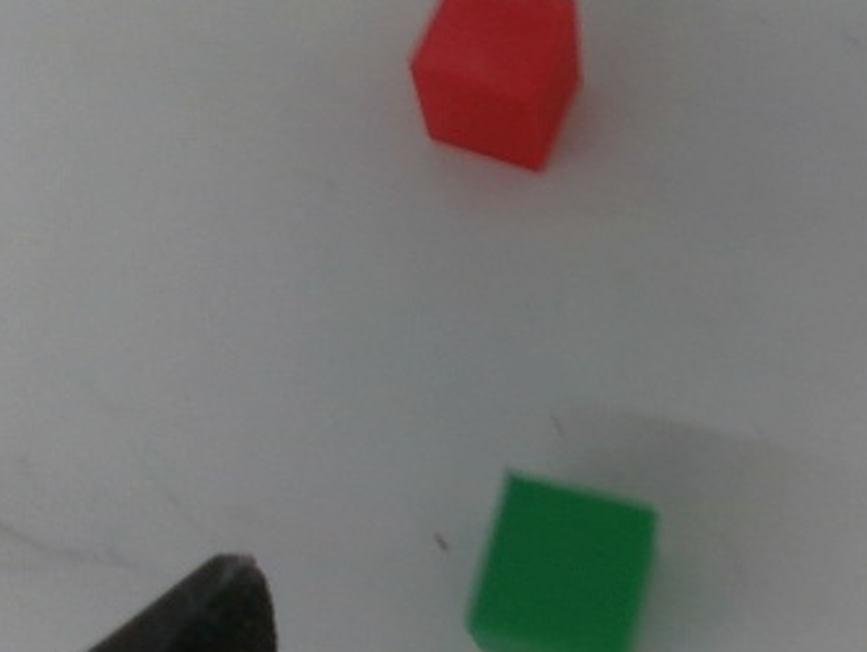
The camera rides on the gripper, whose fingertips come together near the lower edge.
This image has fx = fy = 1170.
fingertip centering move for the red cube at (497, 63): 4 cm left, 1 cm up
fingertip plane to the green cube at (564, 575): 22 cm
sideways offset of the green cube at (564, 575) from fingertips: 1 cm left
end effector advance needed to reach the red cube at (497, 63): 36 cm
